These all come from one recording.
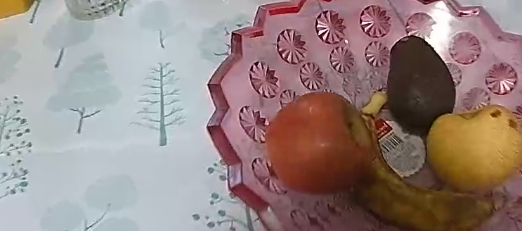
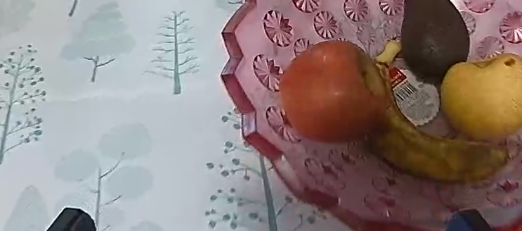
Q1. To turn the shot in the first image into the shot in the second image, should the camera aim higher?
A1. no

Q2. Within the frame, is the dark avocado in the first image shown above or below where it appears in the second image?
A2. below

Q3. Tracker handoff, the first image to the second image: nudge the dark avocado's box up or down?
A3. up

